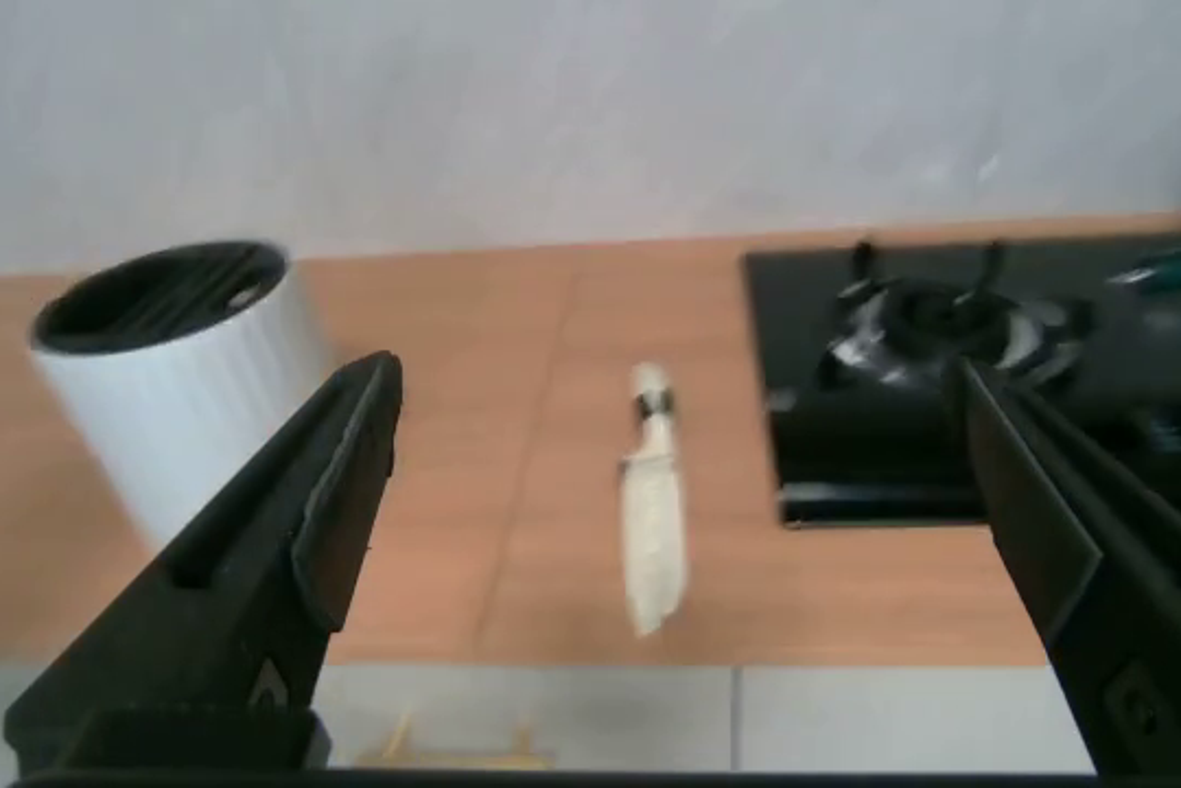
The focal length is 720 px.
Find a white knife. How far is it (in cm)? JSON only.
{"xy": [652, 495], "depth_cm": 48.2}
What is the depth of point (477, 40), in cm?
76.3
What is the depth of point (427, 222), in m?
0.915
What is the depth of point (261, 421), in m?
0.416
